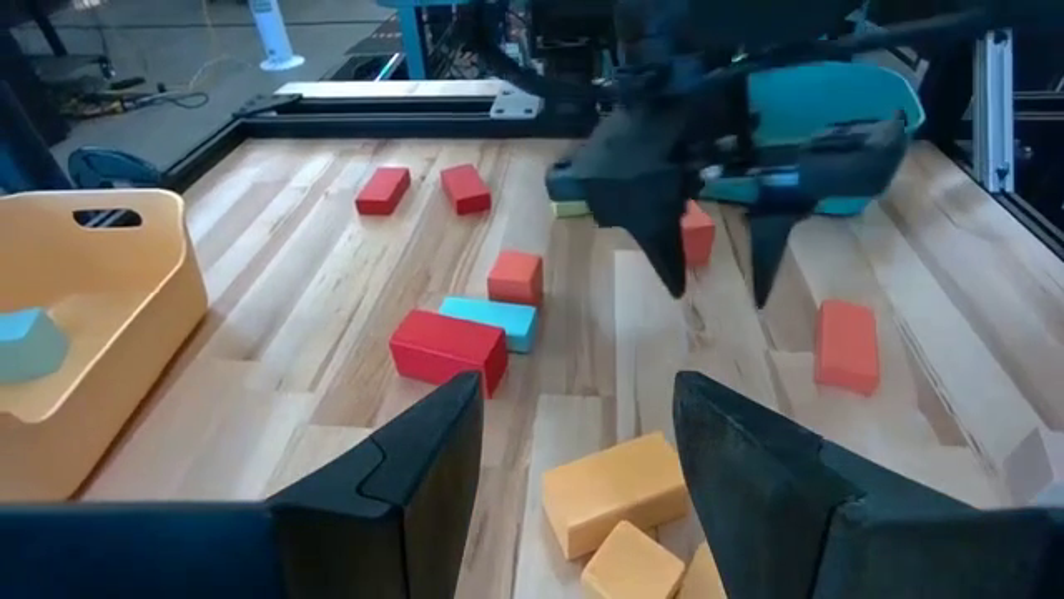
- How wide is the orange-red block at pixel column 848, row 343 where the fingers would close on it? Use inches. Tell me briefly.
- roughly 1.3 in
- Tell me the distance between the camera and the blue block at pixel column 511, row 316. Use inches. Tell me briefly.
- Depth: 13.1 in.
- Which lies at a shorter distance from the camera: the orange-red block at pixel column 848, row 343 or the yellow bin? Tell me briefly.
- The orange-red block is nearer.
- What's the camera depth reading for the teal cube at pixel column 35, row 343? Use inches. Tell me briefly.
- Approximately 12.7 in.
